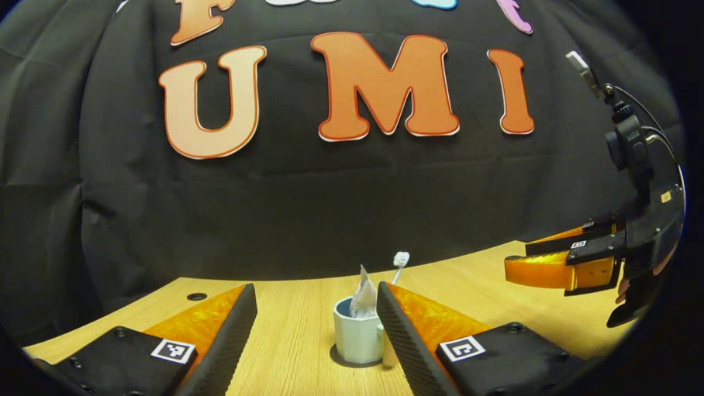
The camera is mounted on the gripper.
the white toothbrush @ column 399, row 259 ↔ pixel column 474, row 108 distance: 21.6in
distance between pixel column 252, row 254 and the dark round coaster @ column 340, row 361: 15.5in
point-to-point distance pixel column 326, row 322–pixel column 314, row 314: 1.7in
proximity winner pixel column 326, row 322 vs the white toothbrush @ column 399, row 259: the white toothbrush @ column 399, row 259
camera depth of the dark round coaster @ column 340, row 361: 11.3in
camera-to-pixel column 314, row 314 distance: 17.4in
